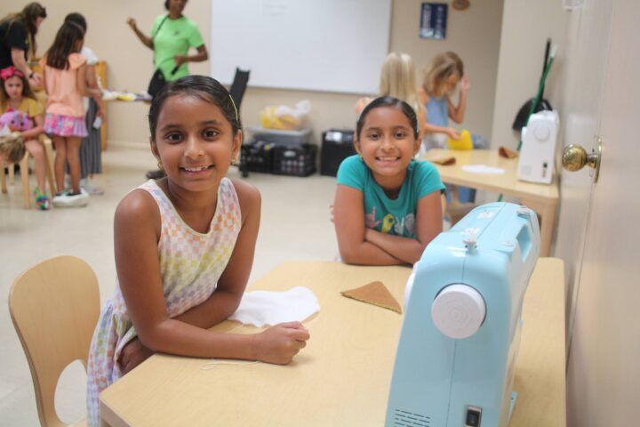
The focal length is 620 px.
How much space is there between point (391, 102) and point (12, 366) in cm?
183

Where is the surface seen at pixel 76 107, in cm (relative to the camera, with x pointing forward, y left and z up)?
(476, 189, 82)

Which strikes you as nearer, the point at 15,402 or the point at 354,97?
the point at 15,402

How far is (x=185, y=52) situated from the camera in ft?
18.9

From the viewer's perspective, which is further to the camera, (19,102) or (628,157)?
(19,102)

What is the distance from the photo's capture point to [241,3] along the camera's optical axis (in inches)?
267

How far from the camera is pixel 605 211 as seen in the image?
1.24m

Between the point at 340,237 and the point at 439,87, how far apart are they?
2.82 metres

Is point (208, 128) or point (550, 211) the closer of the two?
point (208, 128)

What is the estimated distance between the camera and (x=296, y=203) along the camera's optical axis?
5.41m

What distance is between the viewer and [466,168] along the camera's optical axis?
10.2 feet

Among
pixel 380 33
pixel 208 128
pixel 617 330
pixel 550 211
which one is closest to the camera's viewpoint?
pixel 617 330

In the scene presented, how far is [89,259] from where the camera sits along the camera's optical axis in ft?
12.2

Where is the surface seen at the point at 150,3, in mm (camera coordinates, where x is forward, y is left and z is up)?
(7070, 1945, 2414)

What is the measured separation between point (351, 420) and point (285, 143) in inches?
231

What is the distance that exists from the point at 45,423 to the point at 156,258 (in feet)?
1.80

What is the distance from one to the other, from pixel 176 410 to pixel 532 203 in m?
2.15

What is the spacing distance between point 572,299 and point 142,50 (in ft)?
21.1

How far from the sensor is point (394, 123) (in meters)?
1.78

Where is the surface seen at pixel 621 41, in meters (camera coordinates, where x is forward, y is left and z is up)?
(1.26, -0.62, 0.35)

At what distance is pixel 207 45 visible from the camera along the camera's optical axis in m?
7.02

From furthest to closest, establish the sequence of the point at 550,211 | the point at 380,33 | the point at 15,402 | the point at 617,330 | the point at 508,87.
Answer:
the point at 380,33 → the point at 508,87 → the point at 550,211 → the point at 15,402 → the point at 617,330

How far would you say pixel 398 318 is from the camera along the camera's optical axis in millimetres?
1350
